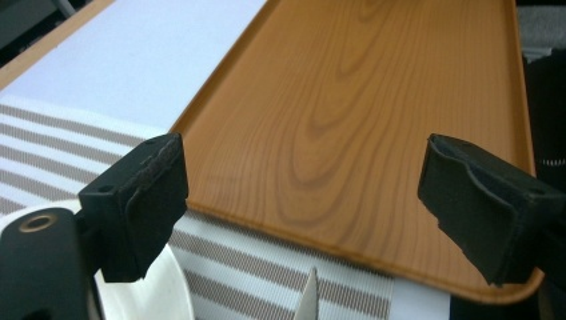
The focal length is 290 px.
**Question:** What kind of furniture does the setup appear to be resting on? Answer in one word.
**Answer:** Table

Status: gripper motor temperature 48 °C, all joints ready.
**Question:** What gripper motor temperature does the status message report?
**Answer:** The gripper motor temperature is reported as 48 °C.

**Question:** How far away from the viewer does the tray at (373, 120) sit?
**Answer:** 24.2 cm

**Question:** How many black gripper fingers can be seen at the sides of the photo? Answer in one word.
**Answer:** Two

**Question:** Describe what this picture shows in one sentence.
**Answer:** Between two black gripper fingers, a brown wood-grain tray lies on a grey-and-white striped cloth, with part of a white plate at the lower left.

**Question:** Tell me the distance from the viewpoint to the point at (251, 288).
**Answer:** 17.7 cm

